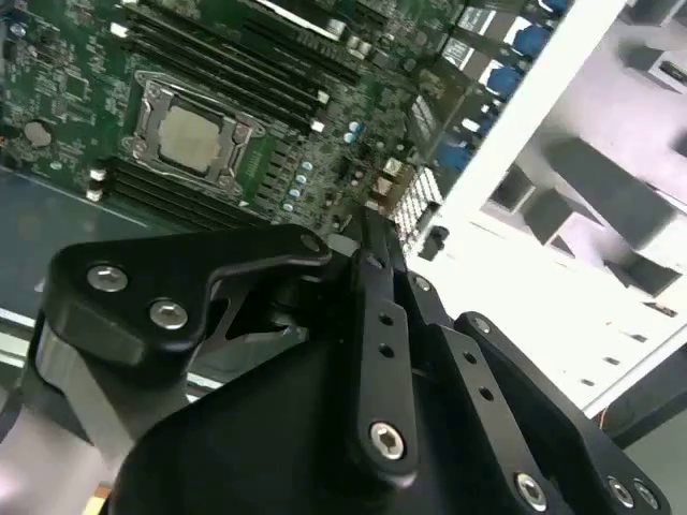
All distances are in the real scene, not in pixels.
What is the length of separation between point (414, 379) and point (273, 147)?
0.925 ft

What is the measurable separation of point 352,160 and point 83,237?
223mm

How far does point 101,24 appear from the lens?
0.30m

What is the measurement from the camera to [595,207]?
0.29 metres

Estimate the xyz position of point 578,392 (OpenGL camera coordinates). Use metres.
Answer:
(0.284, -0.166, -0.507)

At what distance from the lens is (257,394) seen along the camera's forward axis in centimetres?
7.2

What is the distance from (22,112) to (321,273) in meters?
0.35

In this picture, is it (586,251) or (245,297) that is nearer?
(245,297)

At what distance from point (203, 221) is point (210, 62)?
13.4cm

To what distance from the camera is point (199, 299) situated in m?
0.08

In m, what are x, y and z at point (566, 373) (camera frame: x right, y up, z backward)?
(0.262, -0.140, -0.493)

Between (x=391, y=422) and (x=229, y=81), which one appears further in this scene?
(x=229, y=81)

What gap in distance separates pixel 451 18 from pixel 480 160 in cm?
15.9

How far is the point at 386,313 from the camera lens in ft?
0.32

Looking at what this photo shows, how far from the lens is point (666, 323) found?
447 mm

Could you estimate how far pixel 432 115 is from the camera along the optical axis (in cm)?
25.3

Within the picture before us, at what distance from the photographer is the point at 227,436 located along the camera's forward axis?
6.2cm

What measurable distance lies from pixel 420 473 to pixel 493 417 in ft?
0.06

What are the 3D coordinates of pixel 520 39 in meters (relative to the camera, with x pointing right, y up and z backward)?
(0.080, 0.097, -0.190)

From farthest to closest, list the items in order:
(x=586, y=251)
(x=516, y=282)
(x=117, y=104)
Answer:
(x=516, y=282) > (x=586, y=251) > (x=117, y=104)

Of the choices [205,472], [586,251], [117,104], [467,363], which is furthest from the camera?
[586,251]

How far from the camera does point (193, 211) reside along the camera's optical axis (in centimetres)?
37.3

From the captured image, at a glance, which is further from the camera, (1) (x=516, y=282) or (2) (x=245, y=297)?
(1) (x=516, y=282)
